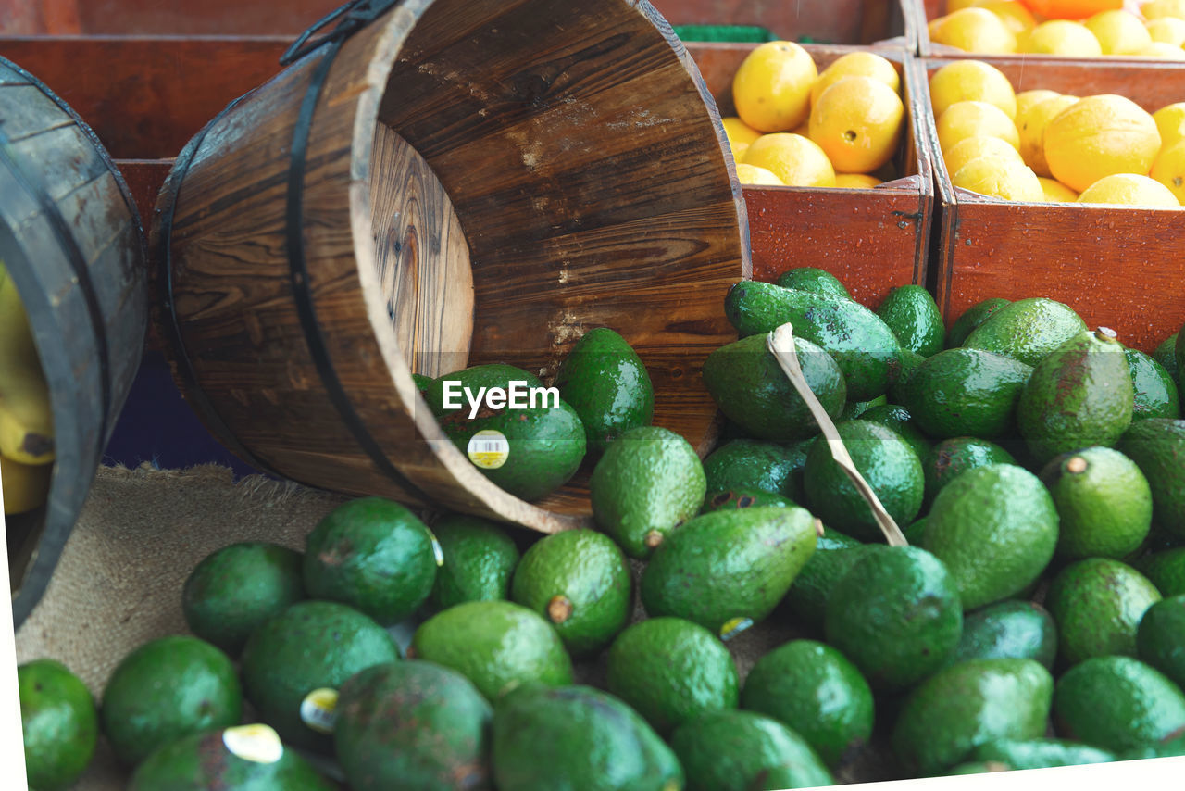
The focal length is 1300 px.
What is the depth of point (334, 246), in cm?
70.5
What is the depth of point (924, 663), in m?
0.704
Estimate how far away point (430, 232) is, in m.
1.062
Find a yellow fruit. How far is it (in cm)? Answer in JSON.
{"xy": [1100, 140], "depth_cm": 119.7}
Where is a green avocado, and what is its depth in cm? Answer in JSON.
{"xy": [822, 330], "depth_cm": 92.7}
